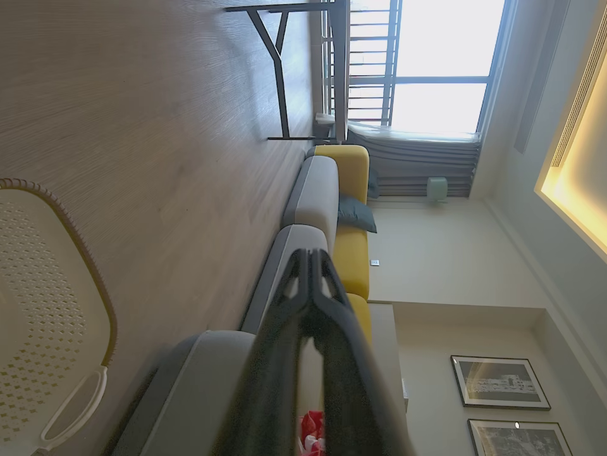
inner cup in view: no
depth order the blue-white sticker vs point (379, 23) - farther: not in view
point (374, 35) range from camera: 3.1 m
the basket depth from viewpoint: 0.5 m
